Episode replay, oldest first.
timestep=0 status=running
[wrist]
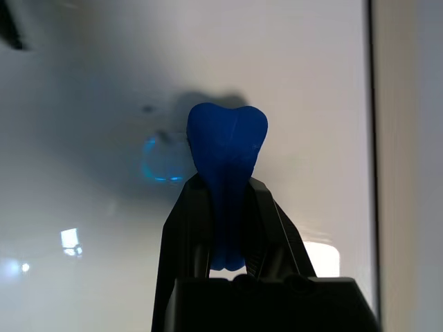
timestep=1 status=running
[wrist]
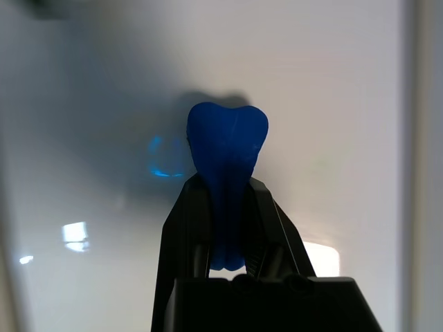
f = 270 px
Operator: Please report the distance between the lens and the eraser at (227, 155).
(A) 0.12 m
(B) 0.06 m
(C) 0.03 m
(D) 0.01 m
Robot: A
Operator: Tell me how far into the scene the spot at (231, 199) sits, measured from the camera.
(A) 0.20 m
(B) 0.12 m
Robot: B
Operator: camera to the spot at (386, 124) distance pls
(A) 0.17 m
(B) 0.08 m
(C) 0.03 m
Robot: A
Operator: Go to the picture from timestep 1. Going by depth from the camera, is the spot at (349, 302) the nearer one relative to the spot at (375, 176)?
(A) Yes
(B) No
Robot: A
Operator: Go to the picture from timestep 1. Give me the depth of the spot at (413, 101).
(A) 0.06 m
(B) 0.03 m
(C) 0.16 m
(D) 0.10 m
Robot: C
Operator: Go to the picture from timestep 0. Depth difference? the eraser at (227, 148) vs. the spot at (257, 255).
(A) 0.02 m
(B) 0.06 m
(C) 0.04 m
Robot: A
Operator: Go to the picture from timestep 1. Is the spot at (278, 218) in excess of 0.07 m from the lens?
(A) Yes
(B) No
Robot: A
